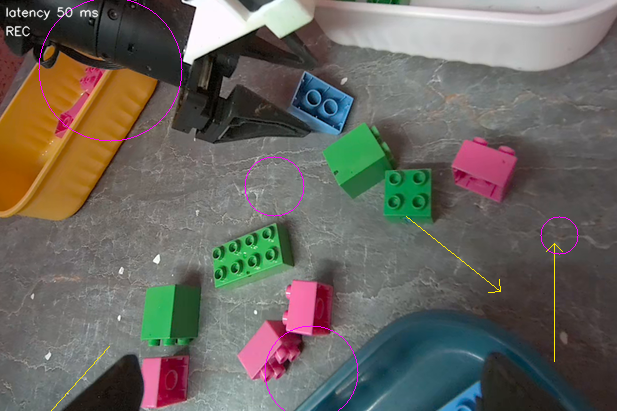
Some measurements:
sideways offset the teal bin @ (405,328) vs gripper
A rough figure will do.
Right 5cm.
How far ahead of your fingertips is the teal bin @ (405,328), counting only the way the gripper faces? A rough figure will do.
Approx. 6cm.
